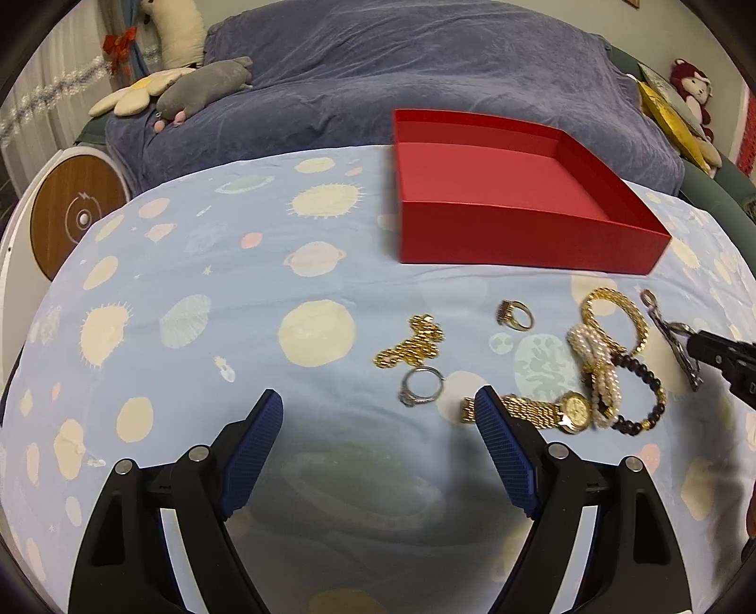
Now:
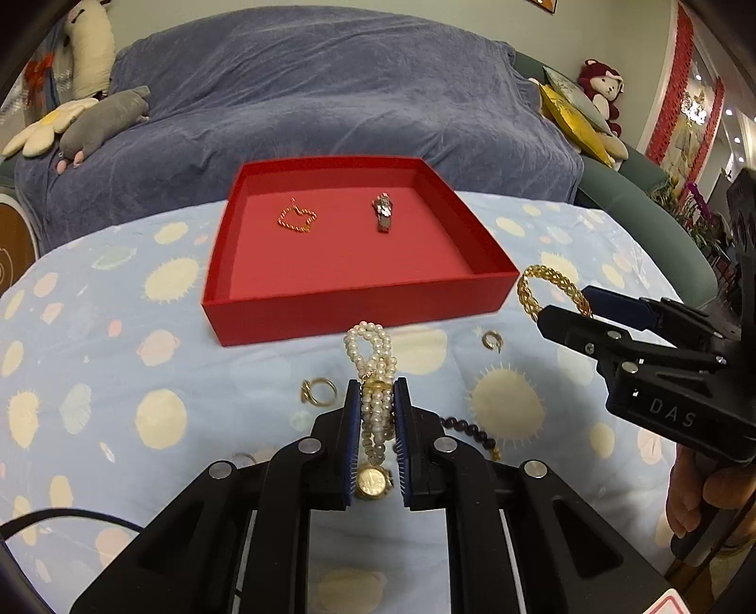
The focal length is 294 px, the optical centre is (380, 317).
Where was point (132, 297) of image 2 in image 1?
[274, 214]
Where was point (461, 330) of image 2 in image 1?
[625, 283]
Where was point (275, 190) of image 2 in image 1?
[426, 140]
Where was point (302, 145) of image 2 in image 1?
hidden
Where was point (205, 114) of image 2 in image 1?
[317, 83]
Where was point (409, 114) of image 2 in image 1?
[524, 98]
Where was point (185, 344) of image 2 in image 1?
[352, 256]
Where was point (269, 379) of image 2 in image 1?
[462, 297]
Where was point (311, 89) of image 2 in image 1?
[423, 67]
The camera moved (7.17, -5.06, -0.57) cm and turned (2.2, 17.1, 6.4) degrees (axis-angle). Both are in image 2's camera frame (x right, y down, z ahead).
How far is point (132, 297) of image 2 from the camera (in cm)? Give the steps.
Match in image 1: (274, 214)
Lens distortion: too large to triangulate
Estimated depth ≈ 21.2 cm
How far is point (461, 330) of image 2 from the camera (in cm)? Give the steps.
Match in image 1: (625, 283)
Lens distortion: too large to triangulate
Estimated depth ≈ 24.0 cm
